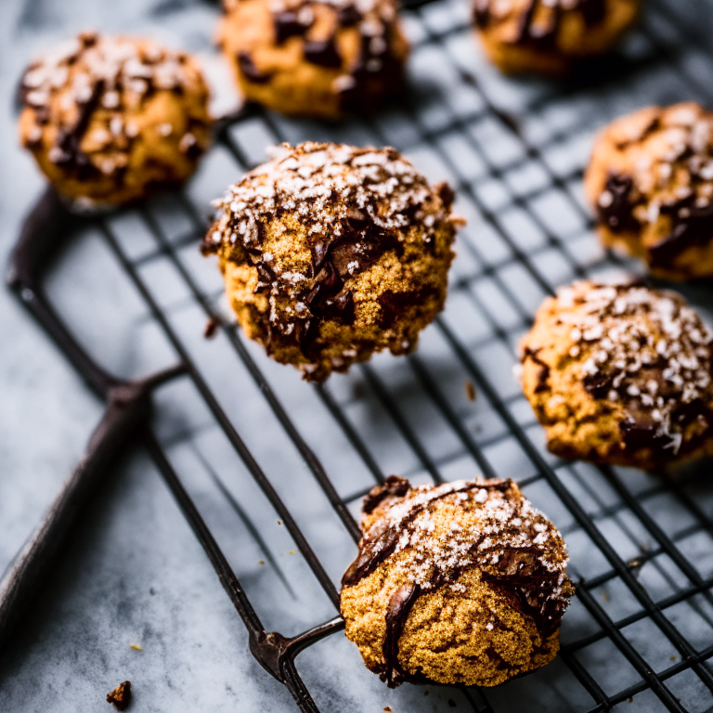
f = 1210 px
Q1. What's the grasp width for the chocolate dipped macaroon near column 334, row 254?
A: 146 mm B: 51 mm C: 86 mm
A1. B: 51 mm

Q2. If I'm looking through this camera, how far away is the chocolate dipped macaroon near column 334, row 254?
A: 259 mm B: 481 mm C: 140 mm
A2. A: 259 mm

